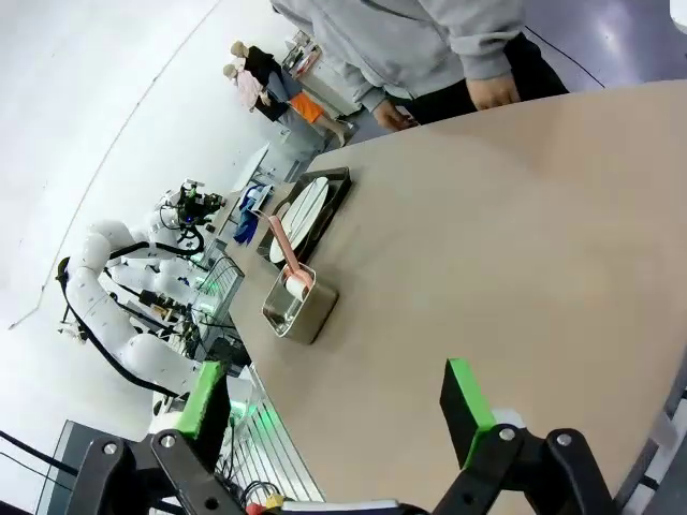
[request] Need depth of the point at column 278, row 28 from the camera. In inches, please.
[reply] approx. 168.0 in
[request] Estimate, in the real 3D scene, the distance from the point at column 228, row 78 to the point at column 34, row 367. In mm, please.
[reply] approx. 3983 mm
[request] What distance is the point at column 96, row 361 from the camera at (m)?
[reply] approx. 3.813 m
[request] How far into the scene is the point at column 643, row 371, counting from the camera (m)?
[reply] approx. 0.220 m
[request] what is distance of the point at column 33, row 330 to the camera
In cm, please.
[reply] approx. 344.8 cm
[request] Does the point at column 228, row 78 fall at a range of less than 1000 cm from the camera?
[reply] yes
